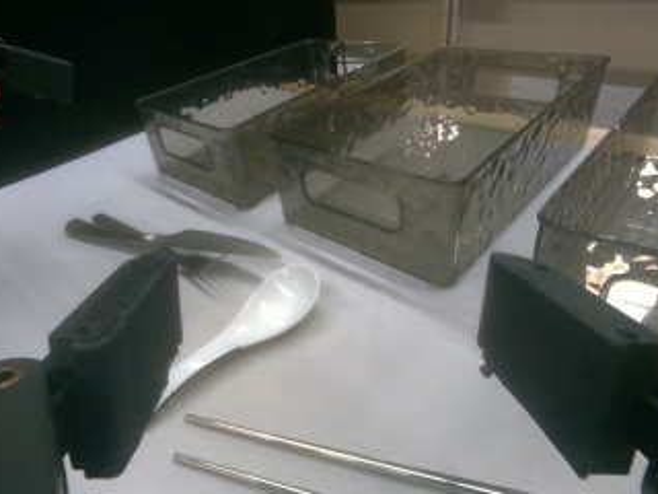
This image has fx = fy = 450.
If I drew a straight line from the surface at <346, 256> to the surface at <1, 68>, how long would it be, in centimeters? Roughly 25.4 centimeters.
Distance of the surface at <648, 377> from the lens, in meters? Its depth is about 0.069 meters.
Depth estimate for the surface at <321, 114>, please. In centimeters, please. Looks like 36.5 centimeters.
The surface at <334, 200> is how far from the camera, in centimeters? It's roughly 33.1 centimeters from the lens.
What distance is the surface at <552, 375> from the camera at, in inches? It's roughly 3.2 inches from the lens.
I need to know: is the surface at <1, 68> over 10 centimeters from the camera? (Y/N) Y
